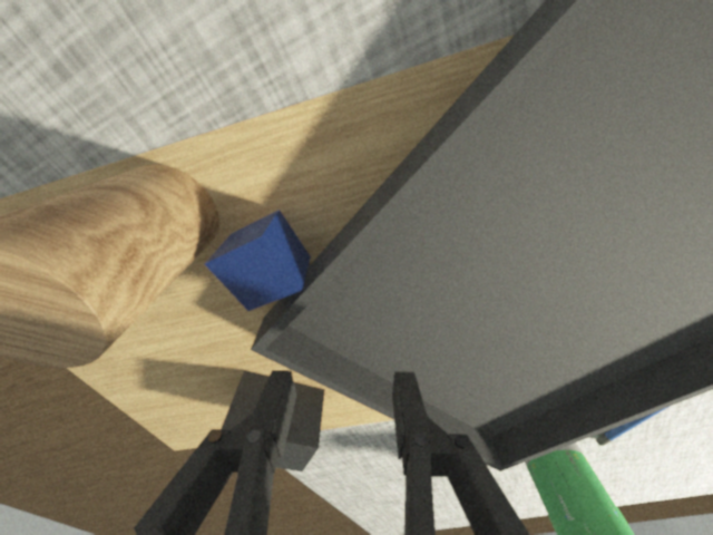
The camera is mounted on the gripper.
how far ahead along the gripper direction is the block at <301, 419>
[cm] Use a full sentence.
The gripper's remaining advance to be level with the block at <301, 419> is 2.8 centimetres.

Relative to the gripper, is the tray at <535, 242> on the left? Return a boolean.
False

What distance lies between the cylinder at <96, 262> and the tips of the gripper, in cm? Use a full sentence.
The gap between the jaw tips and the cylinder at <96, 262> is about 10.7 centimetres.

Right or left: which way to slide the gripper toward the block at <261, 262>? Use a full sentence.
The lateral correction needed for the block at <261, 262> is to the left.

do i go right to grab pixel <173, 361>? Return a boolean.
False

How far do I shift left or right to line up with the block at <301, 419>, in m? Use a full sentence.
The lateral shift required before the jaws line up with the block at <301, 419> is 0.035 metres to the left.

